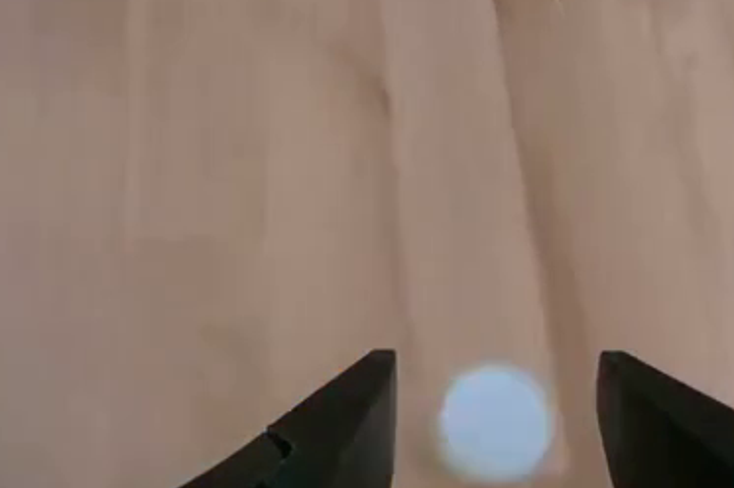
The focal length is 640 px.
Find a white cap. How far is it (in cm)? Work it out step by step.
Location: (498, 422)
Endpoints: (495, 365), (495, 485)
Size in the image = 485 - 365 = 120 px
Real size: about 2.8 cm
Distance from the camera = focal length * real size / size in the image = 640 * 2.8 / 120 = 14.9 cm
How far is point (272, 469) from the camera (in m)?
0.07
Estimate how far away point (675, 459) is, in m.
0.08
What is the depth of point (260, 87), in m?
0.24
